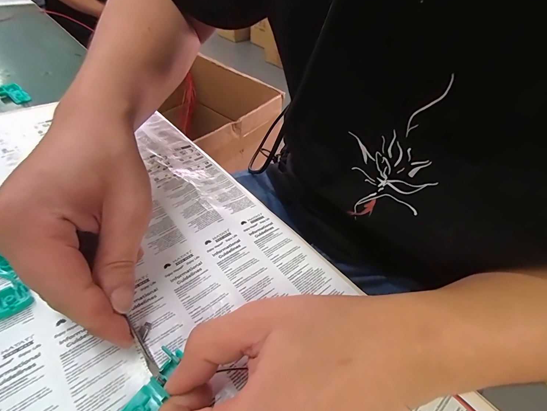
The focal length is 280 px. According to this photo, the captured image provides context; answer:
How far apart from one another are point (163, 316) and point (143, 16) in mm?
258

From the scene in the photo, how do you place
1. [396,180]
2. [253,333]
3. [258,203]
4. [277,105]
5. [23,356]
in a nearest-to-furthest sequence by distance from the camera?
[253,333]
[23,356]
[396,180]
[258,203]
[277,105]

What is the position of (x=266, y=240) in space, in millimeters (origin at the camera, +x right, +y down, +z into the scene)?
(-6, 29, 230)

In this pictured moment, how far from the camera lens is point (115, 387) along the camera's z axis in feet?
0.49

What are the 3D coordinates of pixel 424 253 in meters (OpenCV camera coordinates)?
(0.128, 0.041, 0.240)

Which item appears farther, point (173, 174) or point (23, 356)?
point (173, 174)

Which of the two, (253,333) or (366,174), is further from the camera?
(366,174)

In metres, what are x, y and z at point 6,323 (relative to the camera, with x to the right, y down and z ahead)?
(-0.164, 0.072, 0.166)

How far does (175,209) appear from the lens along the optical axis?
9.62 inches

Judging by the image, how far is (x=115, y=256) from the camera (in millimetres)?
155

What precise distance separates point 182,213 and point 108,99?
10.2 cm

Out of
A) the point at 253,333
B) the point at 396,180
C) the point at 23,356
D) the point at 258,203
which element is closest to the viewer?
the point at 253,333

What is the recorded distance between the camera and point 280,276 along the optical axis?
0.21 m

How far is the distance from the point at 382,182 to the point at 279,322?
158 mm

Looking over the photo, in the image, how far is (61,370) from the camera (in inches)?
5.93

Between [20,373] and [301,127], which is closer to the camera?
[20,373]

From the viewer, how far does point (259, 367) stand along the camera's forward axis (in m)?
0.12

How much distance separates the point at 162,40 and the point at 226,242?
0.627ft

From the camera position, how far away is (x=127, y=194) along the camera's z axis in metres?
0.15

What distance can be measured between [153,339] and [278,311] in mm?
88

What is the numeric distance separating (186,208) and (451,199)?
0.23 meters

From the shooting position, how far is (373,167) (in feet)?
0.79

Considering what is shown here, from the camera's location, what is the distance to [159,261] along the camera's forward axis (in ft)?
0.68
